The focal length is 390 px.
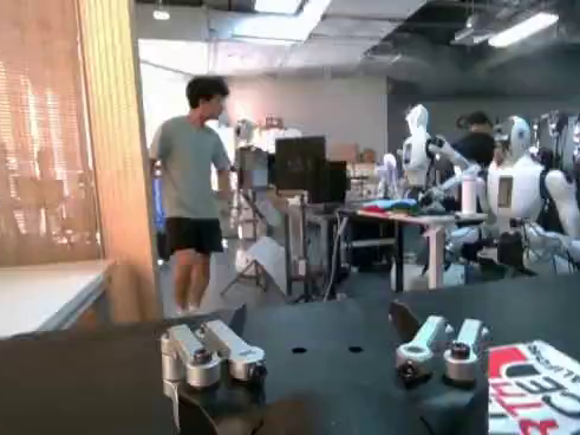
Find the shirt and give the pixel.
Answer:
(564, 391)

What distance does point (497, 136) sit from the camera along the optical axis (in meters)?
2.029

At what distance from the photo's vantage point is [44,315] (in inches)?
27.22

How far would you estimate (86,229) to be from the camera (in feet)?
4.245

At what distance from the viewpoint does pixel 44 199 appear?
127.4cm

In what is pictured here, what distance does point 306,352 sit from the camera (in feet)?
1.635

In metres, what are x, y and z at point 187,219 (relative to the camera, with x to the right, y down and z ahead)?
(-0.629, 0.012, 2.426)

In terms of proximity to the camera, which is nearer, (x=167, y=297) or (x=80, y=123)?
(x=80, y=123)

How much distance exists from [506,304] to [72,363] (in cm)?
65.2

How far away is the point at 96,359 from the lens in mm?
505

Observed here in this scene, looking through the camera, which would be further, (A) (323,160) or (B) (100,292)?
(A) (323,160)

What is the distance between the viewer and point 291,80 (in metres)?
7.723

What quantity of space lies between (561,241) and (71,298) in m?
1.854

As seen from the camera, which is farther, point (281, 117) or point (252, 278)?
point (281, 117)

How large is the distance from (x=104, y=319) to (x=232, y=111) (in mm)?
6885

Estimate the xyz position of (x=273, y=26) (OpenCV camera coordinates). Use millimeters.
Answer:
(-245, -2902, 5961)

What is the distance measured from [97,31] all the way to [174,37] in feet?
17.233

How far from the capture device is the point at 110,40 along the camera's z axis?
3.494ft
